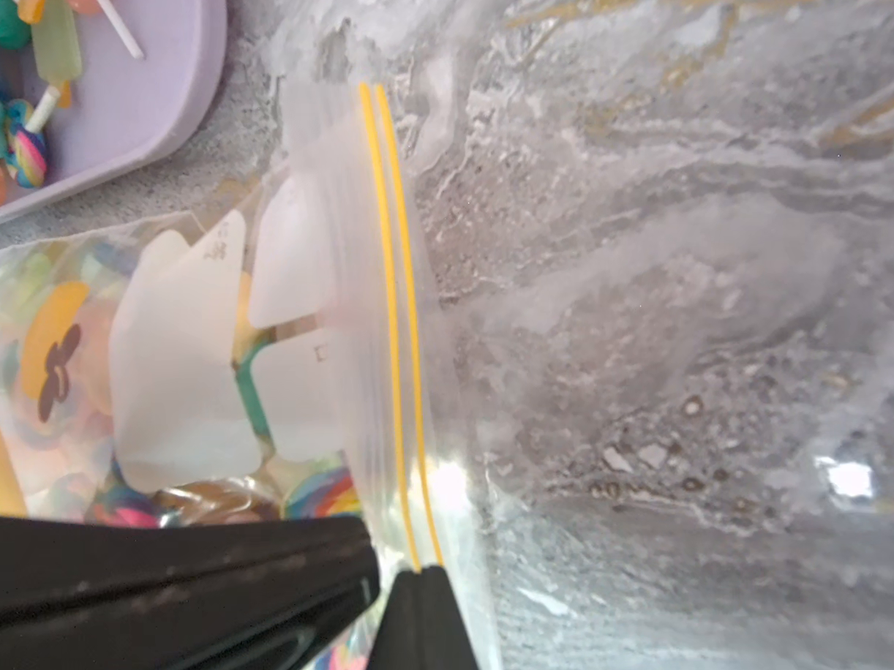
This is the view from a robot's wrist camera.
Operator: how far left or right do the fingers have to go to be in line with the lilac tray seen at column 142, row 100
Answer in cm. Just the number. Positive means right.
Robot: -8.1
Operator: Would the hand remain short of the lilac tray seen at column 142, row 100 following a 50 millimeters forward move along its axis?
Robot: Yes
